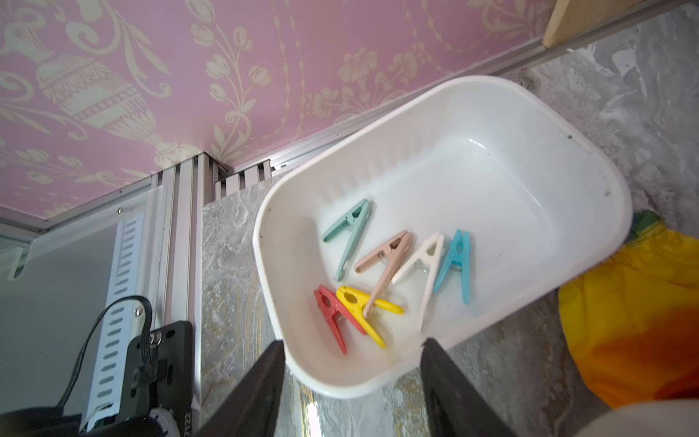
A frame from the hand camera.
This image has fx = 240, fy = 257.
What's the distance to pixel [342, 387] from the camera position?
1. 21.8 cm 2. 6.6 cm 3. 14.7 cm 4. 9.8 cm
3
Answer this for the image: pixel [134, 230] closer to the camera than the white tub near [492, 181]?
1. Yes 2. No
2
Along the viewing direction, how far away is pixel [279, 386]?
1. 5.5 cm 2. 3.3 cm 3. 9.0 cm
3
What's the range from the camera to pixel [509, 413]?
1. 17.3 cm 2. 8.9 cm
1
